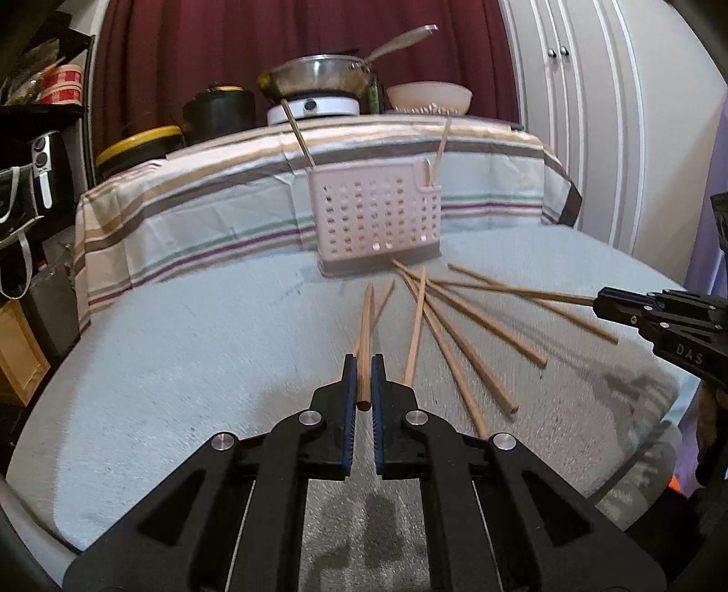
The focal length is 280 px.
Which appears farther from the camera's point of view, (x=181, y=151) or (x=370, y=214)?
(x=181, y=151)

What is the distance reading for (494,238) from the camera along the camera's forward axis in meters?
0.48

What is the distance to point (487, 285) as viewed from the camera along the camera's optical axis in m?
0.32

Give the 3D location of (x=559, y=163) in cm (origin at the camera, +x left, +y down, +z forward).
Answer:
(-52.7, -35.3, 56.1)

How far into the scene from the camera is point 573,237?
1.581 ft

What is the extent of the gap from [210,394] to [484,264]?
1.236ft

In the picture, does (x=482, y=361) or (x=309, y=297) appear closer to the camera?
(x=482, y=361)

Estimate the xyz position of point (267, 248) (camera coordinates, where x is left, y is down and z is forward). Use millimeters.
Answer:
(205, -97, 561)

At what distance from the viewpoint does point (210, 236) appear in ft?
1.72

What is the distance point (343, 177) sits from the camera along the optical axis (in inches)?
12.92

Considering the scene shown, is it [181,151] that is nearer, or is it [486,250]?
[486,250]

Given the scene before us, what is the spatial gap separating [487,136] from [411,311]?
0.51 m

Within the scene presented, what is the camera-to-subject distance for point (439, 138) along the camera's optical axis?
51.8cm

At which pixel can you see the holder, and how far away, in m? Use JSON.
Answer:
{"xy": [375, 214], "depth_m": 0.364}

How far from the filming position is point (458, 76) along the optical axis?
0.89 metres

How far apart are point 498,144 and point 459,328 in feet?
1.74

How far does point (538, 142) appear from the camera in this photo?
547 mm

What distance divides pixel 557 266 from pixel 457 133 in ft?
1.19
